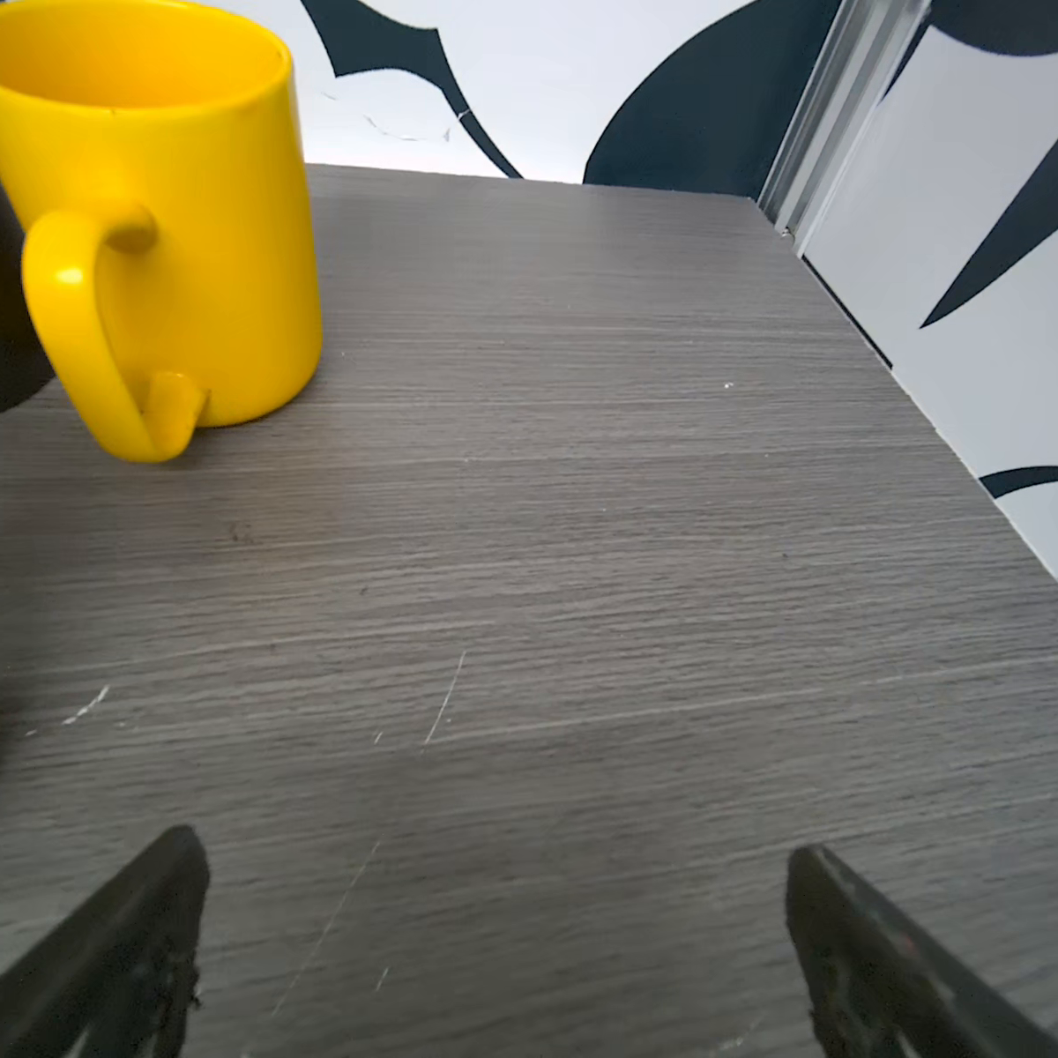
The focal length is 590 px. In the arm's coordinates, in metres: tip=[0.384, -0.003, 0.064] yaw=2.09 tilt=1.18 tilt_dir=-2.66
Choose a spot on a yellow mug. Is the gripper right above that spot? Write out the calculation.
Yellow mug: pixel (201, 354)
Where the gripper would land: (472, 935)
Error right in the image ≈ -0.091 m
Error up in the image ≈ 0.137 m
Image right, in the arm's axes = (cos(yaw), sin(yaw)) = (cos(2.09), sin(2.09)) = (-0.496, 0.868)
Image up, in the arm's axes = (-sin(yaw), cos(yaw)) = (-0.868, -0.496)
Move = error right * image right + error up * image up = -0.091 * (-0.496, 0.868) + 0.137 * (-0.868, -0.496) = (-0.074, -0.147) m
New position = tip + move = (0.384, -0.003) + (-0.074, -0.147) = (0.310, -0.150) m
Length of the move = sqrt((-0.074)^2 + (-0.147)^2) = 0.165 m
Lined up (within 0.02 m)? 0.165 >= 0.02, so no
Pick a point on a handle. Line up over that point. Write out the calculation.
Handle: pixel (148, 435)
Where the gripper would land: (472, 935)
Error right in the image ≈ -0.093 m
Error up in the image ≈ 0.103 m
Image right, in the arm's axes = (cos(yaw), sin(yaw)) = (cos(2.09), sin(2.09)) = (-0.496, 0.868)
Image up, in the arm's axes = (-sin(yaw), cos(yaw)) = (-0.868, -0.496)
Move = error right * image right + error up * image up = -0.093 * (-0.496, 0.868) + 0.103 * (-0.868, -0.496) = (-0.043, -0.132) m
New position = tip + move = (0.384, -0.003) + (-0.043, -0.132) = (0.341, -0.135) m
Length of the move = sqrt((-0.043)^2 + (-0.132)^2) = 0.139 m
Lined up before moving (within 0.02 m)? 0.139 >= 0.02, so no
